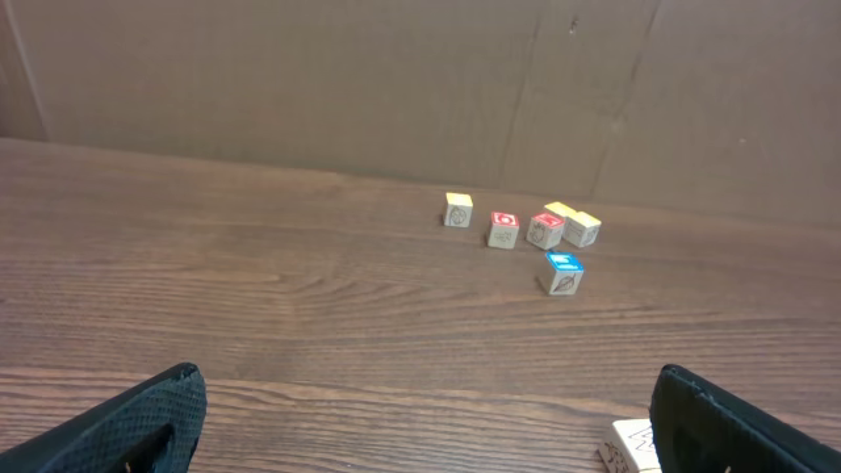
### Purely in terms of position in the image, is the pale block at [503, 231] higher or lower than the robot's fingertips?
higher

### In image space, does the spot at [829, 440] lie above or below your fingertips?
below

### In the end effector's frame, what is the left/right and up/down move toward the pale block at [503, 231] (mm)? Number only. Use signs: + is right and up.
(91, -131)

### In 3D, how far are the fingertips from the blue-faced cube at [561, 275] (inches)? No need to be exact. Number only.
13

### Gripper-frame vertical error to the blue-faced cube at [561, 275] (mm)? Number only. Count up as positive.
-140

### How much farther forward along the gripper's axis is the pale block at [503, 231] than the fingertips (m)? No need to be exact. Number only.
0.36

